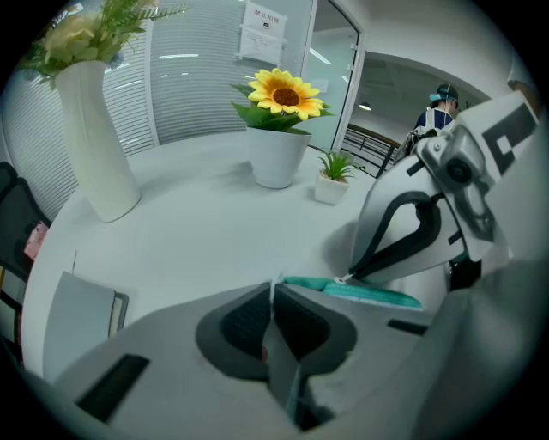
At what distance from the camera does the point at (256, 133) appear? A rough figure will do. Along the camera's viewing axis, the point at (256, 133) is 16 centimeters out.
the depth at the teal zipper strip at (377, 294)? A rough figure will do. From where the picture was taken, the teal zipper strip at (377, 294) is about 11 centimeters away.
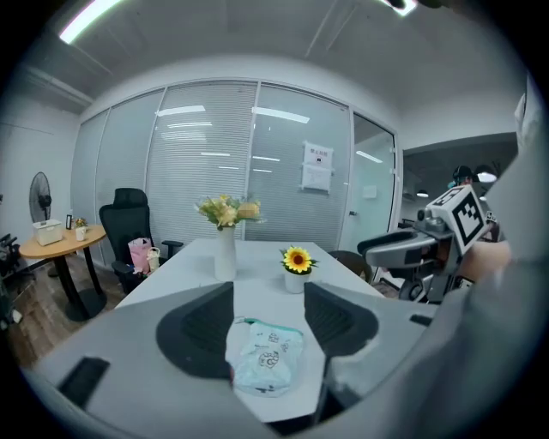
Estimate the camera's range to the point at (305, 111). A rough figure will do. Relative to the camera, the point at (305, 111) sits at a depth of 113 centimeters.
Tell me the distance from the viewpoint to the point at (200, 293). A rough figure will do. Looking through the camera, the point at (200, 293) is about 8 centimeters away.
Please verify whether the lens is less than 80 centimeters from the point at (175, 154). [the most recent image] no
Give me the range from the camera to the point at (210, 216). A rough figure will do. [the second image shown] Measured from the camera, the point at (210, 216) is 42 centimeters away.
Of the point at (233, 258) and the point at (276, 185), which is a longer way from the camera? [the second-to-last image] Between the point at (233, 258) and the point at (276, 185), the object deeper in the scene is the point at (276, 185).
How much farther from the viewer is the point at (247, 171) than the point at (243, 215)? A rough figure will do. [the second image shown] From the camera, the point at (247, 171) is more distant than the point at (243, 215) by 72 centimeters.
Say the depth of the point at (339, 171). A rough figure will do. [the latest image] From the lens, the point at (339, 171) is about 130 centimeters away.
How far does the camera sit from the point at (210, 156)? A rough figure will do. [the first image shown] The distance between the lens and the point at (210, 156) is 33 centimeters.
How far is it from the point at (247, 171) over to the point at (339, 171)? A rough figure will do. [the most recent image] In the real scene, the point at (247, 171) and the point at (339, 171) are separated by 100 centimeters, point to point.
